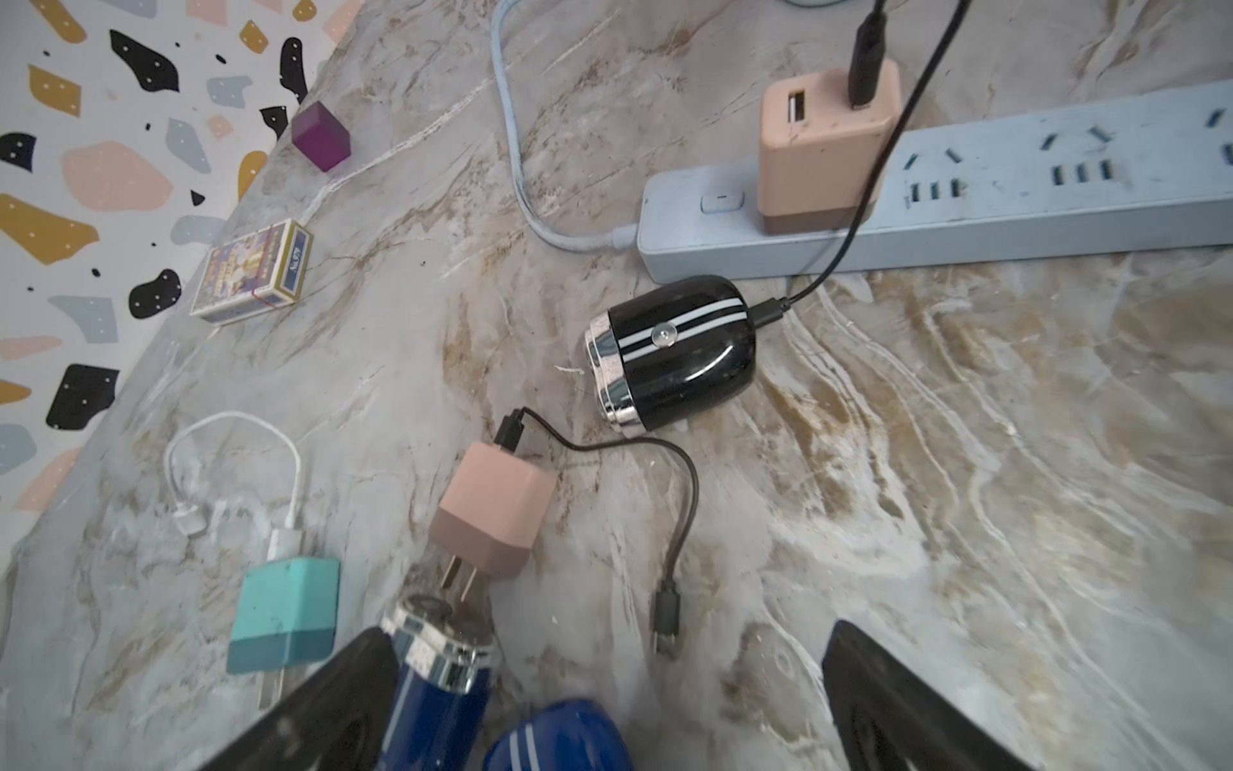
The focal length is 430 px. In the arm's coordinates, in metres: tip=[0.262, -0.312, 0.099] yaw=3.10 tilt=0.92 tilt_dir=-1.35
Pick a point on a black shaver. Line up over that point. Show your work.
Black shaver: at (670, 344)
Going straight down, the gripper lands at: (676, 626)
Gap right in the picture ≈ 0.009 m
Gap up in the picture ≈ 0.095 m
Picture right, in the arm's axes = (cos(yaw), sin(yaw)) = (cos(3.10), sin(3.10)) = (-0.999, 0.042)
Picture up, in the arm's axes = (-sin(yaw), cos(yaw)) = (-0.042, -0.999)
Move = gap right · picture right + gap up · picture up = 0.009 · (-0.999, 0.042) + 0.095 · (-0.042, -0.999) = (-0.013, -0.095) m
Target = tip + move = (0.262, -0.312) + (-0.013, -0.095) = (0.249, -0.407) m
Length of the move = √((-0.013)² + (-0.095)²) = 0.096 m
Lined up to begin with (within 0.02 m)? 0.096 ≥ 0.02, so no
